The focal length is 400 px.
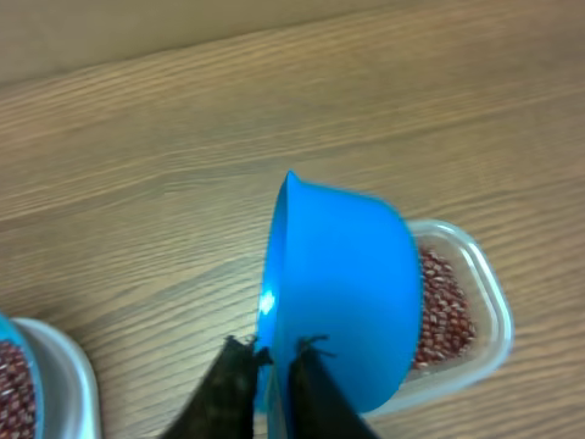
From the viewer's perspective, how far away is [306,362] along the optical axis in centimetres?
7.8

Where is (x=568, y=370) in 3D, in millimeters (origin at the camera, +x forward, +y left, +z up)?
(338, -232, -127)

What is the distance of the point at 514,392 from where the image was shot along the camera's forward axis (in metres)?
0.33

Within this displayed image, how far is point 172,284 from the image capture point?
0.35 meters

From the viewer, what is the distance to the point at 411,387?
0.27 metres

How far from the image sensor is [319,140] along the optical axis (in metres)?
0.41

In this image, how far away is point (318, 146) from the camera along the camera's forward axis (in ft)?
1.32

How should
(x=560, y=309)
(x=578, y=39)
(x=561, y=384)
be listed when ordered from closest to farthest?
(x=561, y=384)
(x=560, y=309)
(x=578, y=39)

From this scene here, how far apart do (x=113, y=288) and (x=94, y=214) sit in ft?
0.25

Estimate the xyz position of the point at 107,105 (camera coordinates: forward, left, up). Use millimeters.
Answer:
(410, 196, 121)

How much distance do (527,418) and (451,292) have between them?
0.12 m

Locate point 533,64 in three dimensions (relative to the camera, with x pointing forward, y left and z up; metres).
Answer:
(0.450, -0.270, 0.175)

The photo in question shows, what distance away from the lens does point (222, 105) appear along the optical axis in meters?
0.41

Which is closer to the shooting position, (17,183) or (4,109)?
(17,183)

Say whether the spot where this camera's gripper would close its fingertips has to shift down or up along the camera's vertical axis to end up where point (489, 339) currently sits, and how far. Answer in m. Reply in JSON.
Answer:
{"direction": "down", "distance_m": 0.051}

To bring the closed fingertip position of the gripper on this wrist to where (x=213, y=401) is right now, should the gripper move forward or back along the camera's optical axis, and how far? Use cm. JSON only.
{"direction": "back", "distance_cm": 3.2}

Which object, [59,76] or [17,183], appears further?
[59,76]

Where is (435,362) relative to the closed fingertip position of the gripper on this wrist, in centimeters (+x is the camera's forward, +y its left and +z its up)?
(20.1, -11.0, -7.2)

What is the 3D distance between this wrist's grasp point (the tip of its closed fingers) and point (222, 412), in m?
0.04

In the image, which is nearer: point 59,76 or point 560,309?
point 560,309

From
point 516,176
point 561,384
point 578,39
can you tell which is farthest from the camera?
point 578,39

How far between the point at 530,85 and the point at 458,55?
0.08 meters

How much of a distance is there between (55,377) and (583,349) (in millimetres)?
417

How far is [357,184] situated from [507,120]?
18.1 cm

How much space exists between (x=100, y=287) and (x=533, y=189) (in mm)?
421

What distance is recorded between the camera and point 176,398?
31.7 centimetres

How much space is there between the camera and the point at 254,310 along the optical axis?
343mm
